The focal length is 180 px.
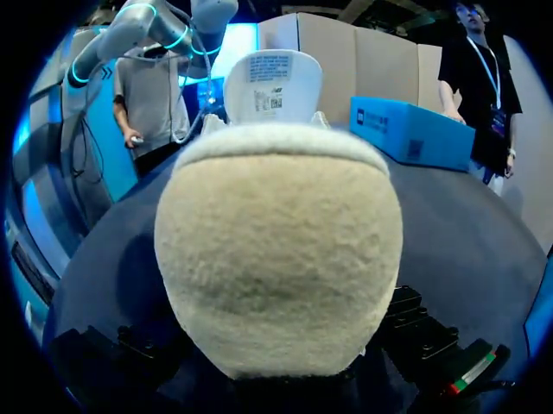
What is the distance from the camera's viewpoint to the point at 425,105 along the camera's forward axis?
4.731 feet

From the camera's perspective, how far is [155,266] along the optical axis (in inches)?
5.80

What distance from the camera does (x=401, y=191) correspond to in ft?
0.82

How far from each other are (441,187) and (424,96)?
2216mm

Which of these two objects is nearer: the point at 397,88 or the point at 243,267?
the point at 243,267

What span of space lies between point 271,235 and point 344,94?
6.779ft

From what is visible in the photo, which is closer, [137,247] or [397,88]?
[137,247]

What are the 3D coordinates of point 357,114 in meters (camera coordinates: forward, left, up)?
(0.535, -0.239, 0.341)

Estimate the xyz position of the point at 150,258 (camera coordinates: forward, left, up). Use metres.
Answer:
(0.155, 0.153, -0.051)

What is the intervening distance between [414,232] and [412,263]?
50mm

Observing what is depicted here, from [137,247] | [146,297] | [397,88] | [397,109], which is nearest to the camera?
[146,297]

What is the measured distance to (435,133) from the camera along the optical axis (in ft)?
0.96

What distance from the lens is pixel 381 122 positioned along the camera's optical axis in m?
0.39

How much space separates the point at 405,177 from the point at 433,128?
6.60 inches

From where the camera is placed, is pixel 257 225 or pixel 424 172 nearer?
pixel 257 225

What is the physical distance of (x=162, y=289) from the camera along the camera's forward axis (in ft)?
0.41

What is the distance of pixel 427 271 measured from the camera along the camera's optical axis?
0.425ft

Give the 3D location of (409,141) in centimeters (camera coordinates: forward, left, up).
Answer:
(31.4, -26.4, 15.5)

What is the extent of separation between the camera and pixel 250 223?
4.0cm

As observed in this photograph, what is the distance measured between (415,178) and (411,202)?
0.11 m

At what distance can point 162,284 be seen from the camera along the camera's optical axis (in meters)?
0.13

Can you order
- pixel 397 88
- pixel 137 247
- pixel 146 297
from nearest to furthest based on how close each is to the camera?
pixel 146 297 → pixel 137 247 → pixel 397 88

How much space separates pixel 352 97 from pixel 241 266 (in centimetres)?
71.3
